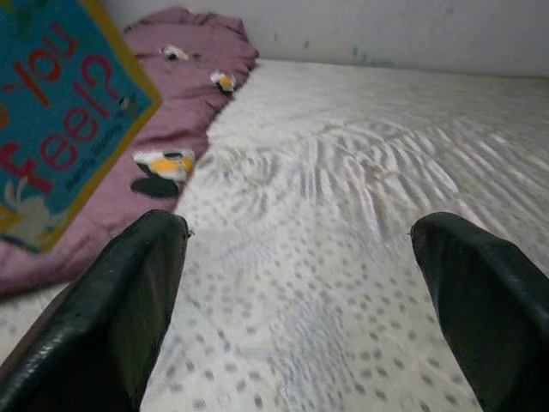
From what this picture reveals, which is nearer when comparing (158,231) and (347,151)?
(158,231)

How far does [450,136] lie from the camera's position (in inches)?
28.31

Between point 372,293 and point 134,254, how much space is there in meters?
0.30

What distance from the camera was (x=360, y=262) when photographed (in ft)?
1.21

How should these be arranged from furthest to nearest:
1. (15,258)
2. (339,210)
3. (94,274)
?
(339,210) > (15,258) > (94,274)

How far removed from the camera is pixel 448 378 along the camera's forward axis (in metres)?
0.26

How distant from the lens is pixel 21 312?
28.8cm

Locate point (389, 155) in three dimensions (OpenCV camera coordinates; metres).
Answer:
(0.204, -0.080, 0.616)

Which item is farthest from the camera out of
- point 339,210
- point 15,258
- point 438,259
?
point 339,210

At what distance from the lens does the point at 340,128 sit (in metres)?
0.72

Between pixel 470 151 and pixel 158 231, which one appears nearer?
pixel 158 231

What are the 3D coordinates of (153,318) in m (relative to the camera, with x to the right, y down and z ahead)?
(-0.026, 0.026, 0.077)

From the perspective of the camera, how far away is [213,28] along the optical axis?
123.5 centimetres

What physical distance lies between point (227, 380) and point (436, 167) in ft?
1.60

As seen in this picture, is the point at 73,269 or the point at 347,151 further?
the point at 347,151

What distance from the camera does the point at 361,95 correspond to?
96.0cm

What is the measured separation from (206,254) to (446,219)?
0.31 metres

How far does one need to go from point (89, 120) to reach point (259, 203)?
24.8cm

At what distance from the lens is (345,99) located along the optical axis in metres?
0.91

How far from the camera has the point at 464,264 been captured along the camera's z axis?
77 mm

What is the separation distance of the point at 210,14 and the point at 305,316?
4.228ft

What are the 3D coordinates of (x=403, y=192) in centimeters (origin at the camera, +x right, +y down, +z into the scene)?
(18.6, -1.2, 50.3)

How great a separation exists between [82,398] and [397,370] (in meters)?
0.26
